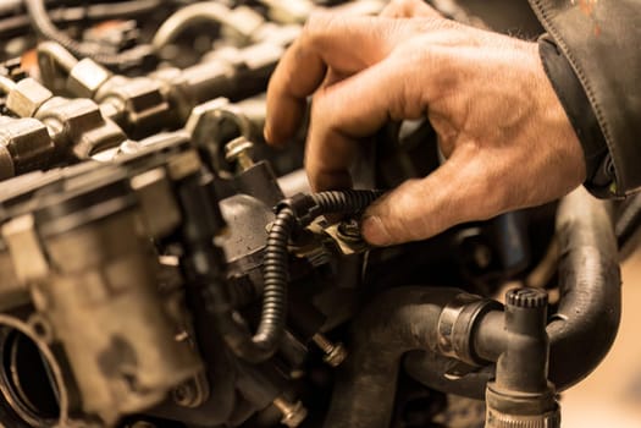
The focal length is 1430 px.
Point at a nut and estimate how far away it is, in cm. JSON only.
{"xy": [87, 78], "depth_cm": 89.6}
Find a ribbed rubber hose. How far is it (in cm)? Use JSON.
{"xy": [282, 258], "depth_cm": 69.7}
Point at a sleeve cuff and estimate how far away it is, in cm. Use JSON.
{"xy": [580, 119], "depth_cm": 76.1}
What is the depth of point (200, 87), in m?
0.918
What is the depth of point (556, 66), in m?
0.768
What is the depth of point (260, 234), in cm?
75.2
